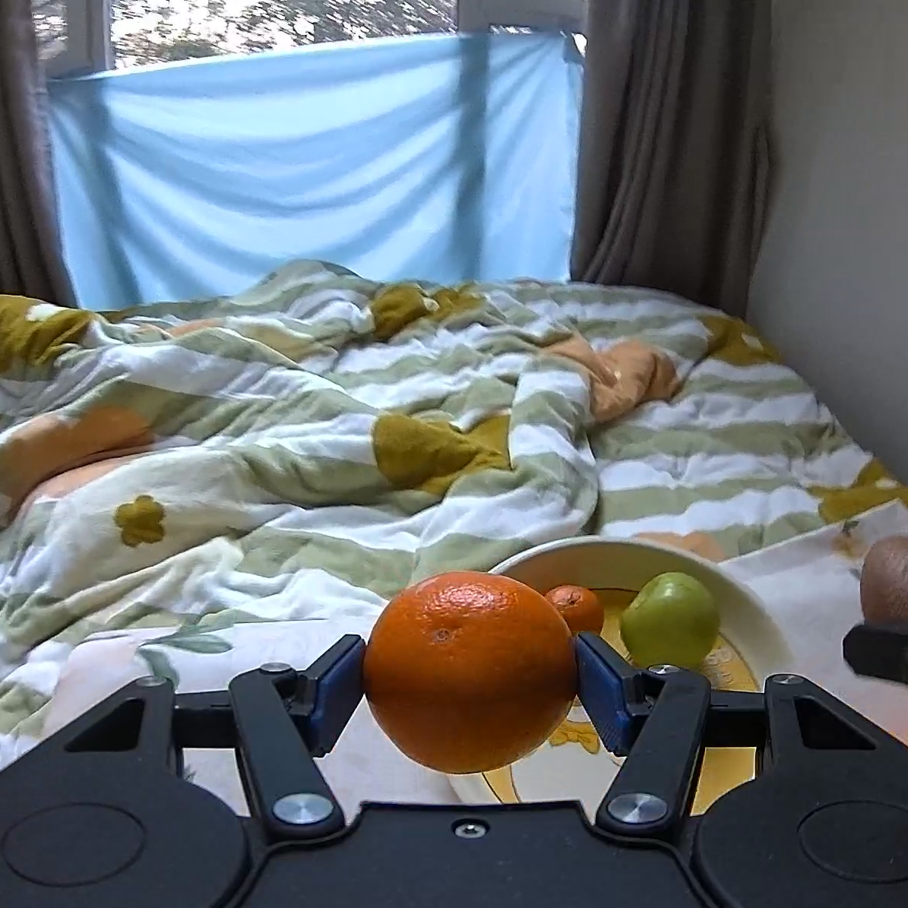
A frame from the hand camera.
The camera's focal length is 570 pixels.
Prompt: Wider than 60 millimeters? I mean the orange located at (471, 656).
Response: No.

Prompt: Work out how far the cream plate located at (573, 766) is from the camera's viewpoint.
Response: Maybe 243 millimeters.

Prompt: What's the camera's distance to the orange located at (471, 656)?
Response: Its depth is about 117 millimeters.

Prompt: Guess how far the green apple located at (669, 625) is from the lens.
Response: Around 257 millimeters.

